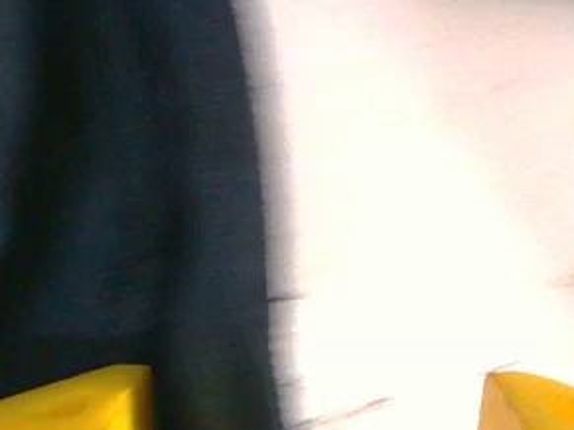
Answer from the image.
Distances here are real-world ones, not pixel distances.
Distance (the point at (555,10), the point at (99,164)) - 4.4 inches
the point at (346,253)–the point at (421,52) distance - 1.9 inches
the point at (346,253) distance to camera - 6.3 inches
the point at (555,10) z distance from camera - 7.0 inches
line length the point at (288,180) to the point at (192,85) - 1.2 inches
